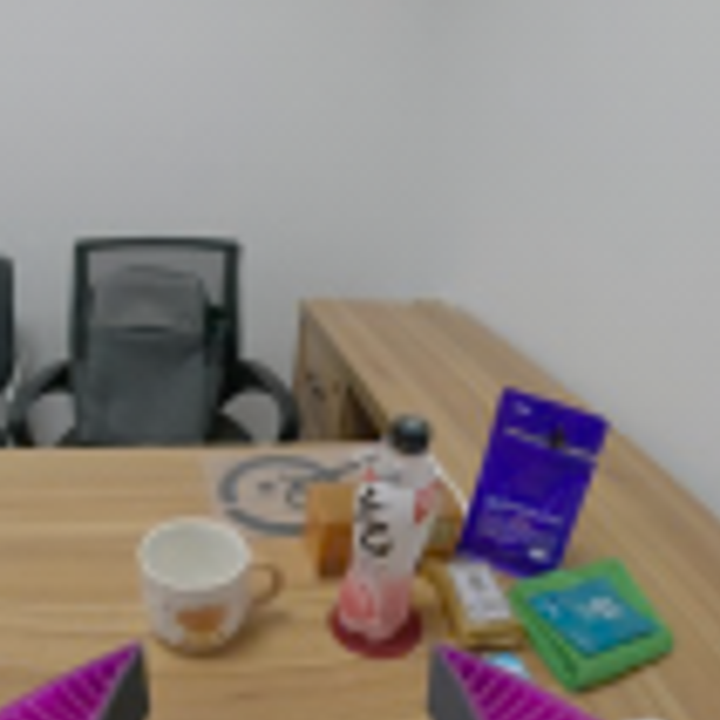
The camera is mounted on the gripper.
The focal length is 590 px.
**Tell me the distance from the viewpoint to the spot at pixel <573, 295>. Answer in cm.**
About 123 centimetres

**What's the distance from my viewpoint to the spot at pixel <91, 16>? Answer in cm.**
About 138 centimetres

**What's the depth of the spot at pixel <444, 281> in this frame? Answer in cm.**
About 179 centimetres

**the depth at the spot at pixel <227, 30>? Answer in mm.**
About 1527 millimetres

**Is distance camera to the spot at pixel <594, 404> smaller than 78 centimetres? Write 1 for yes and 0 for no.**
0

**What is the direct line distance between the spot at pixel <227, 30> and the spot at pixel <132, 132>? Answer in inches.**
About 16 inches

